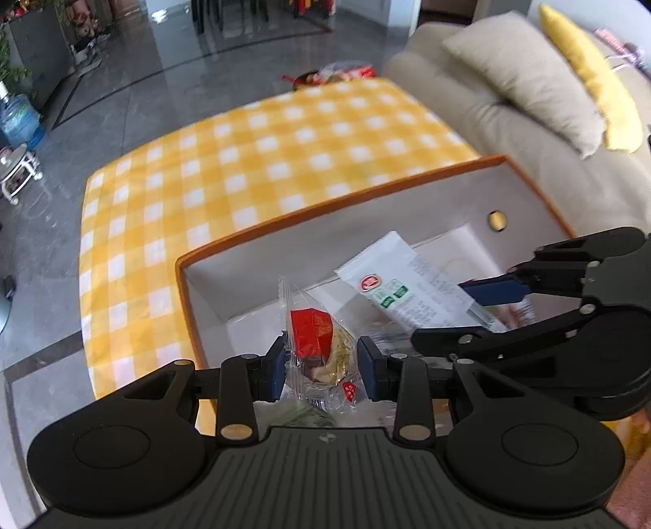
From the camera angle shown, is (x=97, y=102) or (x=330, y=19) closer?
(x=97, y=102)

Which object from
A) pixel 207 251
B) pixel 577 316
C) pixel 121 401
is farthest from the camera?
pixel 207 251

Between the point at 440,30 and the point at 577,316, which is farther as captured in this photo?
the point at 440,30

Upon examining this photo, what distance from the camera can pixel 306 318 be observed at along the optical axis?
13.7 centimetres

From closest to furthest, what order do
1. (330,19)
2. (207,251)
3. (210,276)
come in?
(207,251) < (210,276) < (330,19)

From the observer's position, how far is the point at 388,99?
1.476 feet

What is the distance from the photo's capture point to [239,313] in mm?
260

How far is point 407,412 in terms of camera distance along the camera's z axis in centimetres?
6.8

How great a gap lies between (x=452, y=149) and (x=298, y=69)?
51.40 inches

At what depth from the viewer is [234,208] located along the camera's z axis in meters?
0.326

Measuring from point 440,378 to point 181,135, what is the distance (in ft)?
1.530

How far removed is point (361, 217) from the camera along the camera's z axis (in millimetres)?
218

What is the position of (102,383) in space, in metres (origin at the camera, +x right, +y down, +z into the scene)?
(-0.222, 0.110, 0.224)

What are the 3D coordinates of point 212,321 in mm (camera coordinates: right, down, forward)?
(-83, 36, 209)

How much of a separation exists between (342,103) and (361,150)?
0.126 meters

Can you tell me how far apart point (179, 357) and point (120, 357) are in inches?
2.72

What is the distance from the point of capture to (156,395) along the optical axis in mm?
77

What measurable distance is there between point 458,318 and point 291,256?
12.4 cm

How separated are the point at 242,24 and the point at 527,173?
2.512m

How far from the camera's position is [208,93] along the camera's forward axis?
1194 mm

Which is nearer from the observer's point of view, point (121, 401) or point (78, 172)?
point (121, 401)

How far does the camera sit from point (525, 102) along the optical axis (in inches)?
17.69

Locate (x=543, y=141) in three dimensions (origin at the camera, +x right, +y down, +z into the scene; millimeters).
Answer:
(429, -258, 446)
